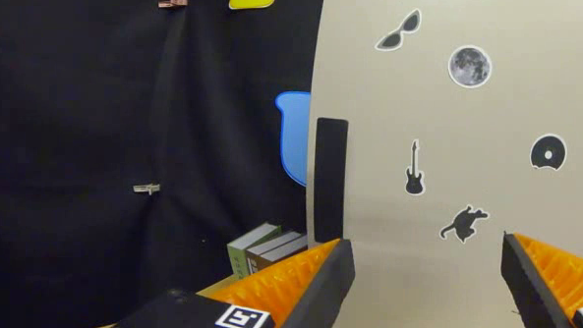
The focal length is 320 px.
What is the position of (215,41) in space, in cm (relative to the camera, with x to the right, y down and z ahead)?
(-26.1, -39.9, 91.9)

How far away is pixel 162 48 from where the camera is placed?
0.936m

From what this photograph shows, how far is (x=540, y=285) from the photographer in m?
0.085

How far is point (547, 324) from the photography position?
0.069 m

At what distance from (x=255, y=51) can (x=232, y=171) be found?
38.5cm

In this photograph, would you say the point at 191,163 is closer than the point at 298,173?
No

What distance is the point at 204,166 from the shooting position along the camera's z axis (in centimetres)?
99.0

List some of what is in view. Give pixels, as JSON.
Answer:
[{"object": "dark upright handle", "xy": [330, 179]}, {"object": "tall pale cabinet", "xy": [469, 132]}]

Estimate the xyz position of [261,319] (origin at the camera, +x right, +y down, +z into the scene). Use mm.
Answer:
(-16, 56, 92)

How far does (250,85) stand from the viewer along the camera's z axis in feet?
2.898

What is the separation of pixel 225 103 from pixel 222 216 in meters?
0.388

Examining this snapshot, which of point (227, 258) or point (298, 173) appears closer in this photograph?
point (298, 173)

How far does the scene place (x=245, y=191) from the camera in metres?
0.928

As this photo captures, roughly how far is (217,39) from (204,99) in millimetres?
208

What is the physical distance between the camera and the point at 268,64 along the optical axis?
2.773ft

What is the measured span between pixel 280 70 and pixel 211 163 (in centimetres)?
37.9

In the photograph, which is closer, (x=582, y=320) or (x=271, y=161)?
(x=582, y=320)

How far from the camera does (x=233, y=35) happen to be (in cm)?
89.0
